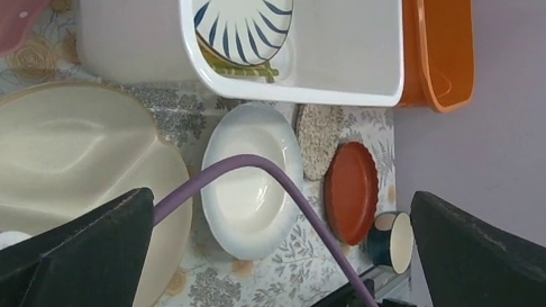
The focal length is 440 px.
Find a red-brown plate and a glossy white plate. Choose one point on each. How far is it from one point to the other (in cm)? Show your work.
Red-brown plate: pixel (351, 180), depth: about 76.6 cm
Glossy white plate: pixel (51, 151), depth: about 35.1 cm
Difference across the image: about 30.7 cm
Depth difference = 76.6 - 35.1 = 41.5 cm
Distance = sqrt(difference across the image^2 + depth difference^2) = sqrt(30.7^2 + 41.5^2) = 51.6 cm
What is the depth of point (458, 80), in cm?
82.0
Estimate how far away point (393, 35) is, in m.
0.527
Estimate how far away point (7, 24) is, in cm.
31.8
